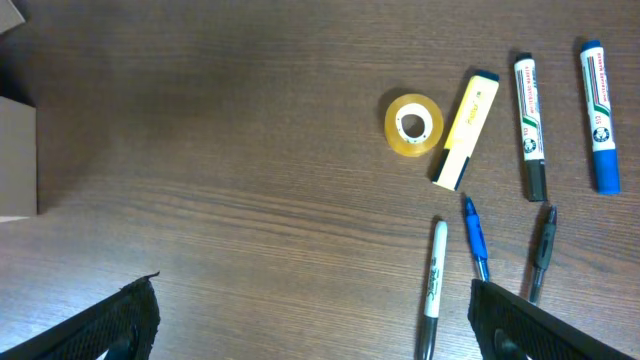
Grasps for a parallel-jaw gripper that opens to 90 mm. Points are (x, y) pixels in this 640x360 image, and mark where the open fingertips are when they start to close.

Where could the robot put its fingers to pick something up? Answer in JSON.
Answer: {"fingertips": [[455, 237], [492, 232]]}

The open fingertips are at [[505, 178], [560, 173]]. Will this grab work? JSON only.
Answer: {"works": false, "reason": "off_balance"}

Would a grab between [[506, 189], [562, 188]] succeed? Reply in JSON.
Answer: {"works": false, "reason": "off_balance"}

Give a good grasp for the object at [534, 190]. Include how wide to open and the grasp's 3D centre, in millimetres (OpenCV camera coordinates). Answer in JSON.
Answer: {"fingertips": [[506, 126], [546, 124]], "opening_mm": 36, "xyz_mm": [196, -51, 302]}

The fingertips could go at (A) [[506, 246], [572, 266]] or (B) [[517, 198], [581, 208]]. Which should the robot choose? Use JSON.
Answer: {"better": "A", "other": "blocked"}

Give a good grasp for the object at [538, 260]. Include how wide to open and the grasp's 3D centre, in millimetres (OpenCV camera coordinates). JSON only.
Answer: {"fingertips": [[520, 246], [559, 255]], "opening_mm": 33, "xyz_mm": [201, 65, 289]}

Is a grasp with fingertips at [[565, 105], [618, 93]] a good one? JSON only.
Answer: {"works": true}

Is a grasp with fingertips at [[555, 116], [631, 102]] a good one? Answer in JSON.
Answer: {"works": true}

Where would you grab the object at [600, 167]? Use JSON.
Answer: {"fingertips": [[572, 119], [616, 116]]}

